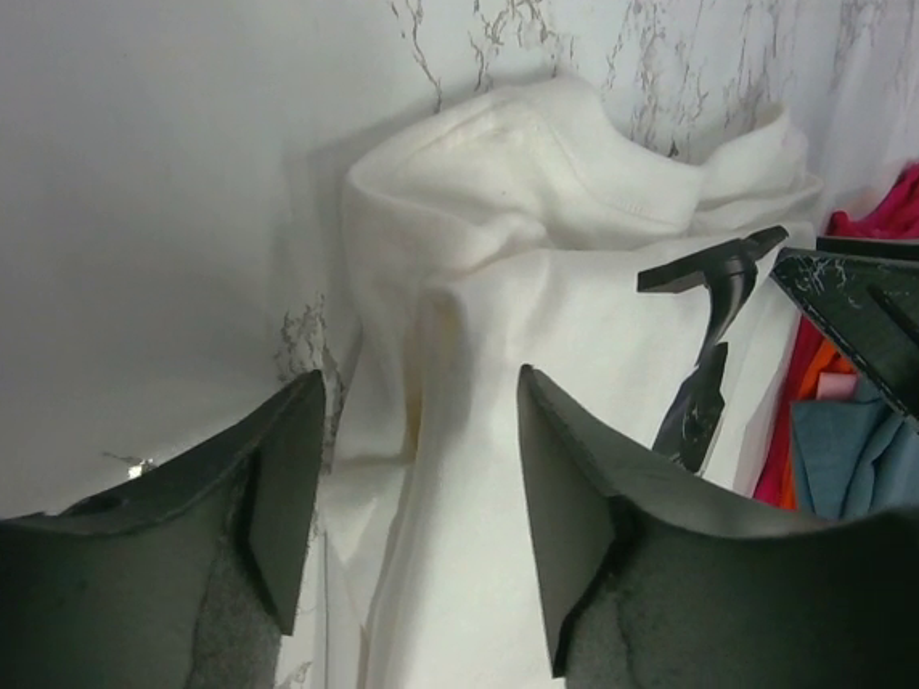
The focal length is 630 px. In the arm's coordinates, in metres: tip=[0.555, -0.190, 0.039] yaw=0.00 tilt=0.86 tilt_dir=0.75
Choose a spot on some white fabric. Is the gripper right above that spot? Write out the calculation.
White fabric: at (506, 222)
Where the gripper would land: (388, 369)
Error right in the picture ≈ 0.034 m
Error up in the picture ≈ 0.033 m
Picture right, in the arm's axes = (cos(yaw), sin(yaw)) = (cos(0.00), sin(0.00)) = (1.000, 0.000)
Picture up, in the arm's axes = (-sin(yaw), cos(yaw)) = (0.000, 1.000)
Move = error right × picture right + error up × picture up = 0.034 × (1.000, 0.000) + 0.033 × (0.000, 1.000) = (0.034, 0.033) m
New position = tip + move = (0.555, -0.190) + (0.034, 0.033) = (0.589, -0.157) m
Distance to move = √(0.034² + 0.033²) = 0.047 m
Lined up (within 0.02 m)? 0.047 ≥ 0.02, so no
